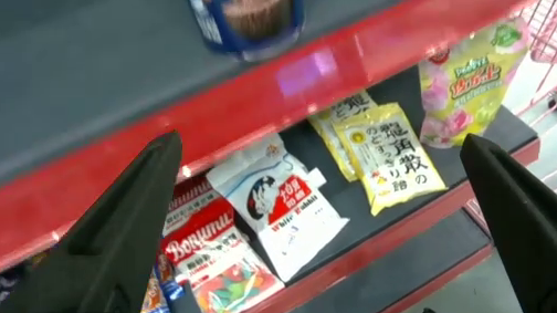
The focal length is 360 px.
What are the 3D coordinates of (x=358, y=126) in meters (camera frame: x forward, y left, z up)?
(0.651, -0.145, 0.053)

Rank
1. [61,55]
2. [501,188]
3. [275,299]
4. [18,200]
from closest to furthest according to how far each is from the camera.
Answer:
[501,188], [18,200], [61,55], [275,299]

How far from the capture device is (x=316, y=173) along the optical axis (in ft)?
2.00

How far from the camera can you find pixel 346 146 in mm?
632

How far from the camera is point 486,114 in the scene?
59.2 cm

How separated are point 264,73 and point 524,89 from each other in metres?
1.22

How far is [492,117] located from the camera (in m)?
0.61

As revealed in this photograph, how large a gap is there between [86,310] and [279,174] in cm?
53.1

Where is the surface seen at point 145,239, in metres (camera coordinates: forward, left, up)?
(0.096, 0.034, -0.022)

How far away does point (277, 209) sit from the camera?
22.65 inches

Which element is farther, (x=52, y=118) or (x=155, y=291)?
(x=155, y=291)

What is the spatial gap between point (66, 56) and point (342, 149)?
0.47 meters

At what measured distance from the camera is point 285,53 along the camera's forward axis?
0.21 meters

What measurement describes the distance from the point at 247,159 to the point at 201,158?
0.40 metres

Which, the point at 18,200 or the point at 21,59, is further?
the point at 21,59

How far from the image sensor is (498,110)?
2.165 feet

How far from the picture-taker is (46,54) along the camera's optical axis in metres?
0.26

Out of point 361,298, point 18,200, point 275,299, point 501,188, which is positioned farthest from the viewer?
point 361,298

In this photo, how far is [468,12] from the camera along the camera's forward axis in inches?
9.53

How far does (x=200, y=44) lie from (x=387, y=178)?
0.44 meters

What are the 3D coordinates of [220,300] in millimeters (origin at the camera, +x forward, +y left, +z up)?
(540, 85, -213)

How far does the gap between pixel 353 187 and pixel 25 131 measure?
48.7cm
